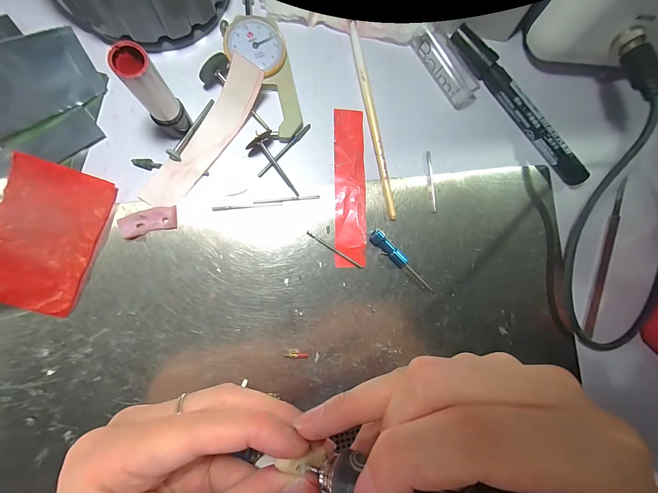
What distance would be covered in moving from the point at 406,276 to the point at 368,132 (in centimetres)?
10.5

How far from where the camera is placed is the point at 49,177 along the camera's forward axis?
161 millimetres

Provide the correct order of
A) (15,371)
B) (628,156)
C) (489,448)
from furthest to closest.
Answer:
(628,156) > (15,371) > (489,448)

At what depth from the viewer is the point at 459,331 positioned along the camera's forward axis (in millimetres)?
202

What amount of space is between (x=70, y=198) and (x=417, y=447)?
21.3cm

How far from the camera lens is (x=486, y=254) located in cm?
20.9

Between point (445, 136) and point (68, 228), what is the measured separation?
253mm

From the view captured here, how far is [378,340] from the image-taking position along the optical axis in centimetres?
19.3

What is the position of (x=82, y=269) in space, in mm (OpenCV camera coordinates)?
(-144, 14, 165)

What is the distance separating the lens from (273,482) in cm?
12.2

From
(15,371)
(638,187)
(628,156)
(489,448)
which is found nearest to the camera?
(489,448)

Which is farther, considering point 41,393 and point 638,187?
point 638,187

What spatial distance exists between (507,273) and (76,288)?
0.934 feet

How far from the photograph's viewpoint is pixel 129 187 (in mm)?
173

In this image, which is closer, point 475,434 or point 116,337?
point 475,434

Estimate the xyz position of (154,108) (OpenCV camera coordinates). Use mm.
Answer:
(-95, -75, 153)

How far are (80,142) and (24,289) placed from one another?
9.0 cm

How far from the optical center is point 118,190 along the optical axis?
171 mm

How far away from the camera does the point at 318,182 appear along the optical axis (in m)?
0.192

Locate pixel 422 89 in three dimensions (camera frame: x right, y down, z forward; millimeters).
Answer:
(69, -115, 207)

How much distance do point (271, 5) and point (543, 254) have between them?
26.4cm

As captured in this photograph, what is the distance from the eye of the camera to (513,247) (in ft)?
0.702

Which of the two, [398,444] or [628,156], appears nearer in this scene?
[398,444]
